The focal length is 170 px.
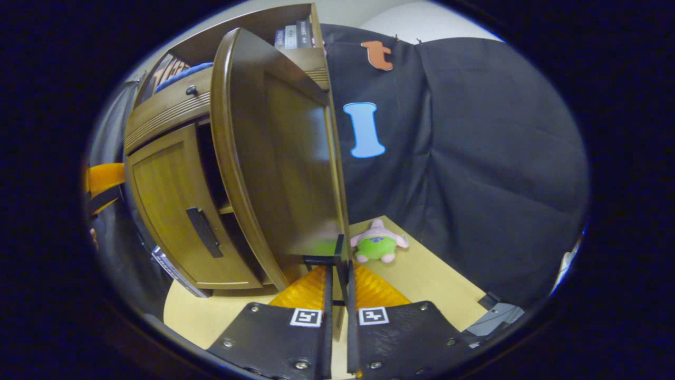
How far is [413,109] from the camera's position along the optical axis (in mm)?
805

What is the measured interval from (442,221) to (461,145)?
0.594 meters

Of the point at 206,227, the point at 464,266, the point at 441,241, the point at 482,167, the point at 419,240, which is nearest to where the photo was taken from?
the point at 206,227

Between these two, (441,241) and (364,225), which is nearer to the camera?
(364,225)

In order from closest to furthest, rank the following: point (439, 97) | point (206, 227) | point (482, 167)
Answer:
1. point (206, 227)
2. point (482, 167)
3. point (439, 97)

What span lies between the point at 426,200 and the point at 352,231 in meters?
0.609

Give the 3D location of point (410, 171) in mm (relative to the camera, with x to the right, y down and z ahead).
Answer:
(432, -160, 943)

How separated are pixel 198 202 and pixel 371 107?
0.844m

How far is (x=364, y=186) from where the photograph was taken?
0.875 meters

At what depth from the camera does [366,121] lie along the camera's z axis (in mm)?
761

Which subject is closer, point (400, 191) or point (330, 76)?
point (330, 76)

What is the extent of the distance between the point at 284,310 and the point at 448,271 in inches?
24.95

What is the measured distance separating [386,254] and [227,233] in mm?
514

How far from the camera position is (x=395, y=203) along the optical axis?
0.985m

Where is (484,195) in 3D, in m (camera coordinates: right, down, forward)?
(0.779, 0.003, 0.653)

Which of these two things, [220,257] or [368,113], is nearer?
[220,257]

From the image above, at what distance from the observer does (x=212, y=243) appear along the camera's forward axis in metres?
0.295

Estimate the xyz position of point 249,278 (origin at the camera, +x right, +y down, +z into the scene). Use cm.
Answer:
(-24.9, 26.9, 38.0)

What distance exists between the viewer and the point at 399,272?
528mm

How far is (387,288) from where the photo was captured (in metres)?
0.087

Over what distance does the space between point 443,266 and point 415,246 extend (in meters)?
0.177

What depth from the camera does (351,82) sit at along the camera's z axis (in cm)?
68.6

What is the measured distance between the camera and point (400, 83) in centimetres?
73.8
